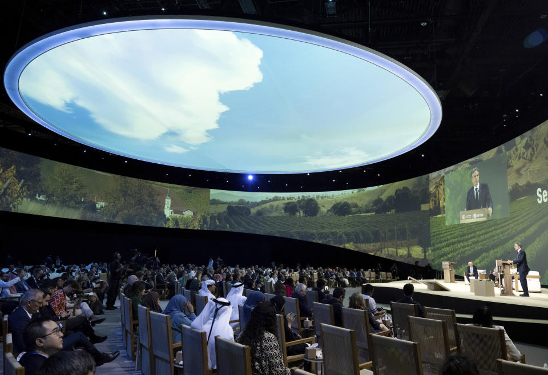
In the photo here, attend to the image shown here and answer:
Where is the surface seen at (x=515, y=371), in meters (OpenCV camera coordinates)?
(1.37, 1.04, 2.10)

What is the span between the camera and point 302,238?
78.5ft

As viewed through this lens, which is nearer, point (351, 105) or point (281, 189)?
point (351, 105)

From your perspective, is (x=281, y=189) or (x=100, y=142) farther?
(x=281, y=189)

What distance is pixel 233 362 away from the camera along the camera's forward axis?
8.42 ft

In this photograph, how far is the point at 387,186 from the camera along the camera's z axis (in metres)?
21.6

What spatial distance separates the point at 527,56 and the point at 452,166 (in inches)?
279

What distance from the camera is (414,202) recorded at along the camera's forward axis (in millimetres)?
19766

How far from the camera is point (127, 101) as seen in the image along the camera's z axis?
29.9ft

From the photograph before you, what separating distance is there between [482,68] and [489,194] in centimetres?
529

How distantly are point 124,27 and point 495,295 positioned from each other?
9.79 meters

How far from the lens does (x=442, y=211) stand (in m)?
17.2

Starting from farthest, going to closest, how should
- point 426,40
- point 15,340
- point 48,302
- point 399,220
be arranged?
point 399,220 → point 426,40 → point 48,302 → point 15,340

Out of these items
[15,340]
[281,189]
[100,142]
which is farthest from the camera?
[281,189]

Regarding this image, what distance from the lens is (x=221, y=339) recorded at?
2.76 meters

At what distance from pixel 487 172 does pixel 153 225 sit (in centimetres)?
1617

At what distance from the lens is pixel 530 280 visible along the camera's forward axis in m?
10.3

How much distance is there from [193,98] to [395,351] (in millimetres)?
7572

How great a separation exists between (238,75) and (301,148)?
5589mm

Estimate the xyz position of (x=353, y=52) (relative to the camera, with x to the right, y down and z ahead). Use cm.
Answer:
(138, -236, 649)

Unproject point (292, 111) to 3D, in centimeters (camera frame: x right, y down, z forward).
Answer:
(49, -202, 987)

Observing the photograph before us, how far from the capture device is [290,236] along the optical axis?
2414cm
